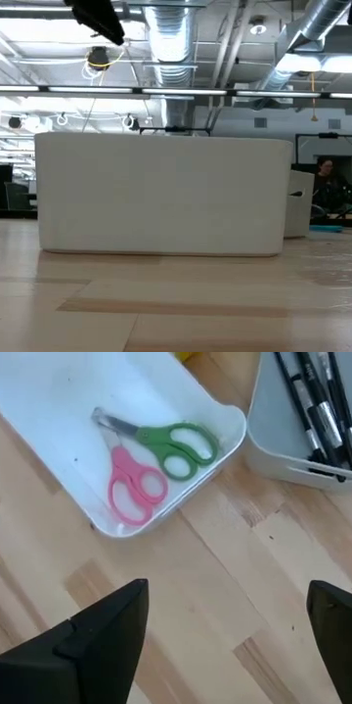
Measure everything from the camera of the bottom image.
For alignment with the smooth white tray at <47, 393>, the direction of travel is left.
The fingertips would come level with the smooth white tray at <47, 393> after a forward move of 26.1 centimetres.
